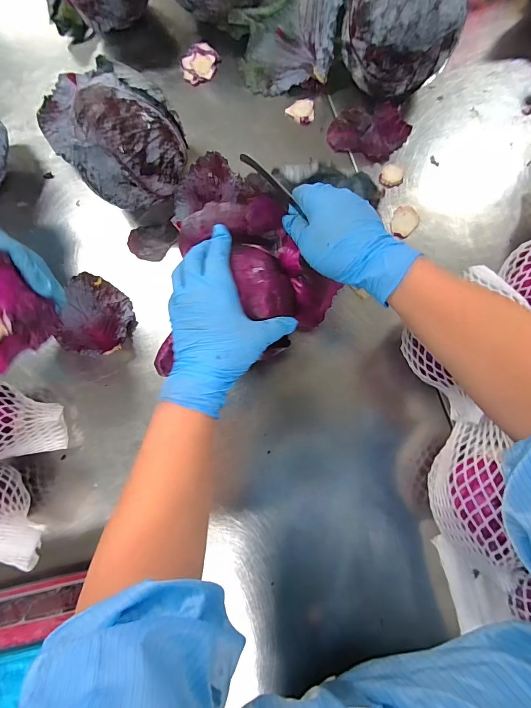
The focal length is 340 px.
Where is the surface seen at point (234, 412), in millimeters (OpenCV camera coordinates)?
(-42, 79, 461)

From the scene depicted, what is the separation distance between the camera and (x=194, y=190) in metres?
0.498

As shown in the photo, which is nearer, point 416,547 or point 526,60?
point 416,547

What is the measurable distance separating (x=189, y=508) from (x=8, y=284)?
28.6 centimetres

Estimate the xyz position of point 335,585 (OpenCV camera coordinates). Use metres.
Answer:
(0.102, 0.335, 0.494)

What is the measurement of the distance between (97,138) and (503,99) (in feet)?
1.880

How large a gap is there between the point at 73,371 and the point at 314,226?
0.383 m

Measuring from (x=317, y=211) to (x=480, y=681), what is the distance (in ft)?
1.213

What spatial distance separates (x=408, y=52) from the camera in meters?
0.411

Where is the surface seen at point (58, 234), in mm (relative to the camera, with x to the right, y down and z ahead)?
(-320, -185, 530)

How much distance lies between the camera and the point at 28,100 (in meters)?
0.544

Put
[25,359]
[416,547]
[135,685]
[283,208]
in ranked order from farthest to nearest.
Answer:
[25,359] → [416,547] → [283,208] → [135,685]

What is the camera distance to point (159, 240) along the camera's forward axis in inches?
19.54

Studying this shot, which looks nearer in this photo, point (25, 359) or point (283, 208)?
point (283, 208)

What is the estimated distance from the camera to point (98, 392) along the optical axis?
0.478 metres

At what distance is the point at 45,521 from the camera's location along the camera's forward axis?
451 mm

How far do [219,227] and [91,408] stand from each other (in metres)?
0.312

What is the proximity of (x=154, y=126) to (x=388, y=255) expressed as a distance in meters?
0.308

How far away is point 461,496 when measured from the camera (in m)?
0.349

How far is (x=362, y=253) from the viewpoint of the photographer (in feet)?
1.006

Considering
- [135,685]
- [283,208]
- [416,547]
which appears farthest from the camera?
[416,547]

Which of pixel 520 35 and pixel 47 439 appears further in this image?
pixel 520 35

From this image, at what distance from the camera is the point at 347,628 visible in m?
0.437
